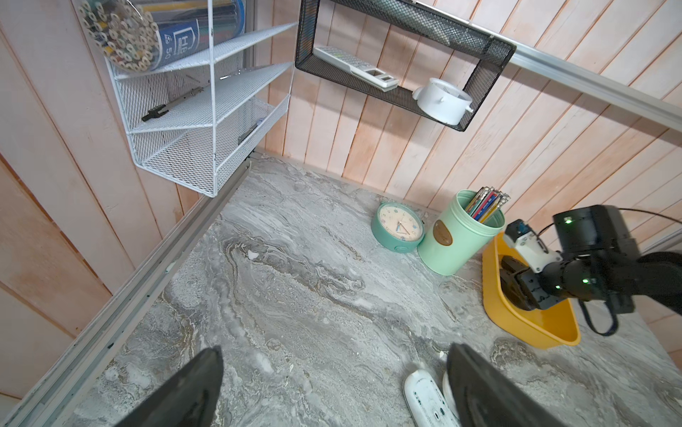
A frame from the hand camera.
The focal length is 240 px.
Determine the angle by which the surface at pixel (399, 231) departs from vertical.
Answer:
83 deg
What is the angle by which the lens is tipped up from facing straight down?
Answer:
46 deg
